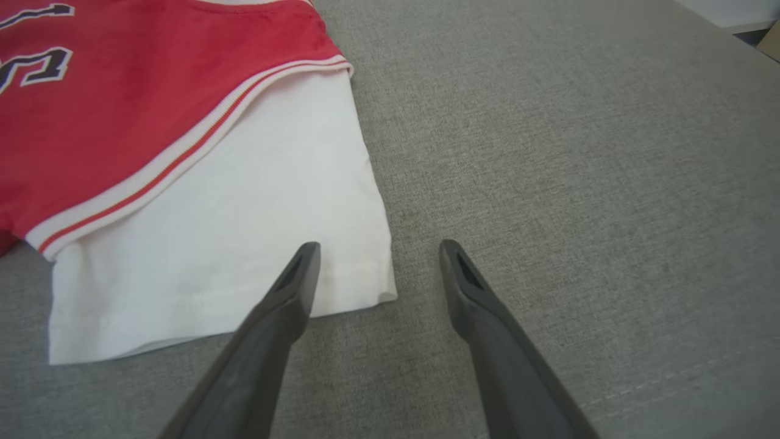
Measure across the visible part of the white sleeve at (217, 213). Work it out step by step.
Real size ~ 12.6 cm
Edges: (71, 243), (375, 182)
Size in the image = sqrt((375 - 71)**2 + (243 - 182)**2) = 310 px
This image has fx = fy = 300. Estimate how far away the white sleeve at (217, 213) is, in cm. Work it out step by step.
Depth = focal length * real size / size in the image = 300 * 12.6 / 310 = 12.2 cm
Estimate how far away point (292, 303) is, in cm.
8.0
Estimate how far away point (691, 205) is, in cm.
12.0
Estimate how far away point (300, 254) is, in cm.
9.8
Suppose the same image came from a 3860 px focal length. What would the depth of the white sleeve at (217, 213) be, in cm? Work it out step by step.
Depth = focal length * real size / size in the image = 3860 * 12.6 / 310 = 156.9 cm
